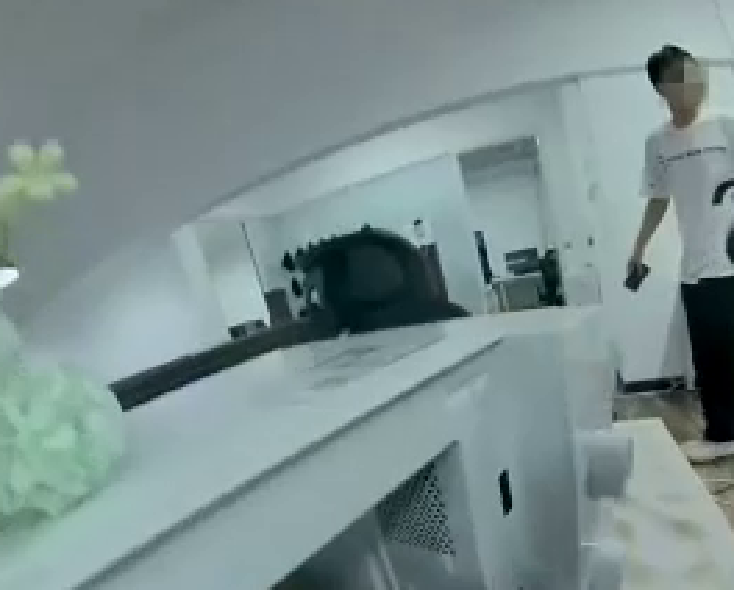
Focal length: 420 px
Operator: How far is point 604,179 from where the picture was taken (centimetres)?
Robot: 281.2 cm
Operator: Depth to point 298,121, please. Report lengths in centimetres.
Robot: 330.3 cm
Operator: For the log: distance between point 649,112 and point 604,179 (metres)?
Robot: 0.554 m
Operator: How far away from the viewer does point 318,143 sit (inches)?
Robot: 129.0 in
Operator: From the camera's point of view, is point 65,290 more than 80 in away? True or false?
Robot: True
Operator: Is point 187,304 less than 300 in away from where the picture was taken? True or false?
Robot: True
